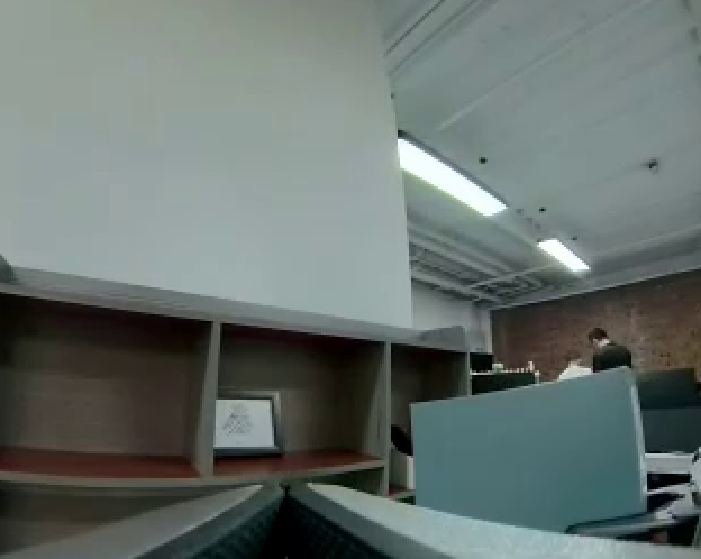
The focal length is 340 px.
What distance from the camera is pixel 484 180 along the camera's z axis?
9.506 ft

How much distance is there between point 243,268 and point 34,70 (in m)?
0.572

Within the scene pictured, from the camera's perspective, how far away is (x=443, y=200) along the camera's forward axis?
3180 millimetres

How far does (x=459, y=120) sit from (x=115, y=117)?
86.65 inches

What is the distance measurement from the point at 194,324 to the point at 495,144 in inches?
103.07

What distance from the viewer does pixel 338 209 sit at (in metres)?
0.796

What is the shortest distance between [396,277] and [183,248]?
52.1cm

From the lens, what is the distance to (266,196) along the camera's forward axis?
0.677 meters

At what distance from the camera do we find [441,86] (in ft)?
6.410

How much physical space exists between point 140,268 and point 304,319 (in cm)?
30.8

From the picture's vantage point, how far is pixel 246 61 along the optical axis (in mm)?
748

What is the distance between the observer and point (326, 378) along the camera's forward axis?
643 millimetres

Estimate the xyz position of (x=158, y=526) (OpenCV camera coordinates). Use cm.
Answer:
(-4.7, 6.3, 6.3)

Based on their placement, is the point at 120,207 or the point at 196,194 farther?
the point at 196,194

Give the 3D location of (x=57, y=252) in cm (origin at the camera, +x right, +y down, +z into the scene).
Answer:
(-44.1, -5.6, 40.0)

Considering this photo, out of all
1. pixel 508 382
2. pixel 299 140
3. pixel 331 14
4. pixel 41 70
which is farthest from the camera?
pixel 508 382

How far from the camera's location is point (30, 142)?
1.318 feet

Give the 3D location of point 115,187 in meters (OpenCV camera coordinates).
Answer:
(-0.388, -0.170, 0.485)

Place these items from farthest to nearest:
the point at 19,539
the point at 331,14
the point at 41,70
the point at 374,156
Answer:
the point at 331,14, the point at 374,156, the point at 41,70, the point at 19,539

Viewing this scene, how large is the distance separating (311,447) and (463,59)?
2068 mm

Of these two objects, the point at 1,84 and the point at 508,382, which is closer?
the point at 1,84

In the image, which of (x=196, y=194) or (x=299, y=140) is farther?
(x=299, y=140)

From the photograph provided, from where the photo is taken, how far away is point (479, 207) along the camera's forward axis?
243.8cm
